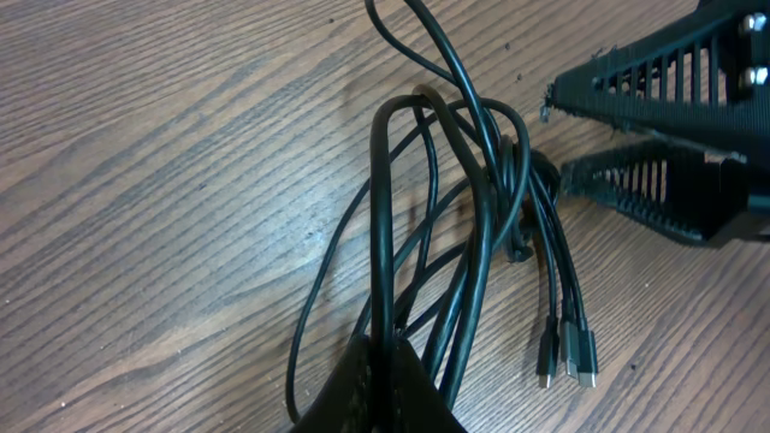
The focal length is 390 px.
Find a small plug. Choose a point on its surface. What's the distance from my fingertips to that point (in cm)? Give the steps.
Where the fingertips would meet: pixel (382, 355), depth ~ 9.5 cm
Small plug: pixel (549, 338), depth ~ 23.8 cm
Ahead = object depth - fingertip depth = 23.8 - 9.5 = 14.3 cm
Right of the fingertips ~ 10.0 cm
Down from the fingertips ~ 4.0 cm
Distance = sqrt(ahead**2 + right**2 + down**2) = sqrt(14.3**2 + 10.0**2 + 4.0**2) = 17.9 cm
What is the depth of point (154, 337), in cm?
20.5
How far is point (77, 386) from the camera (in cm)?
19.5
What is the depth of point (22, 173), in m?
0.211
